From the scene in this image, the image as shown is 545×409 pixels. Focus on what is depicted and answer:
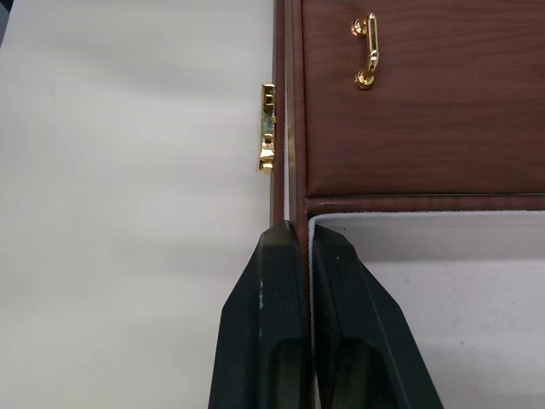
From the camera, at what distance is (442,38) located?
9.9 cm

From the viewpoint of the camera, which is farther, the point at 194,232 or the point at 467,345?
the point at 194,232

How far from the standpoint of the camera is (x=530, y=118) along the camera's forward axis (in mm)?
95

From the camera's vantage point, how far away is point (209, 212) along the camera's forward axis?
17.6 cm

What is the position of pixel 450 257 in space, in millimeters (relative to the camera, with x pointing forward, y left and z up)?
(104, -56, -17)

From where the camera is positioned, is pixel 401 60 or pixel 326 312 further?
pixel 401 60

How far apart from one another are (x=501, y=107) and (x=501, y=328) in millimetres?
67

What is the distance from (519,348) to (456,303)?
0.022 meters

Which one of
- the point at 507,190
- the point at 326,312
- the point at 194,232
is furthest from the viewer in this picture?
the point at 194,232

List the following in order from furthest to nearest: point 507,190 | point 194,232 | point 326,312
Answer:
point 194,232 → point 507,190 → point 326,312

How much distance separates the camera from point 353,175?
0.087 m

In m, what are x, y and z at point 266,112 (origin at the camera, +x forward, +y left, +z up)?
(0.155, 0.003, 0.042)

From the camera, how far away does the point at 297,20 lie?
97 mm

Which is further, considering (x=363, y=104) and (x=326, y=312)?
(x=363, y=104)

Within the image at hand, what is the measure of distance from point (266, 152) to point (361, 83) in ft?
0.202

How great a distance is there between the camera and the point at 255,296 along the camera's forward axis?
2.63 inches

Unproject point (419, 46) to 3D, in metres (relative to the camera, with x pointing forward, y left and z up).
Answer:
(0.098, -0.044, 0.047)

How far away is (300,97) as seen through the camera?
0.297 ft

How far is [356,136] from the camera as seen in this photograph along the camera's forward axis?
0.295 feet

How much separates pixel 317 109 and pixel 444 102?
1.47 inches

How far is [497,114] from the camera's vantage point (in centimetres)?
9.4

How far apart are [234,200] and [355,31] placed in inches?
4.13

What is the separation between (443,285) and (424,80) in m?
0.063
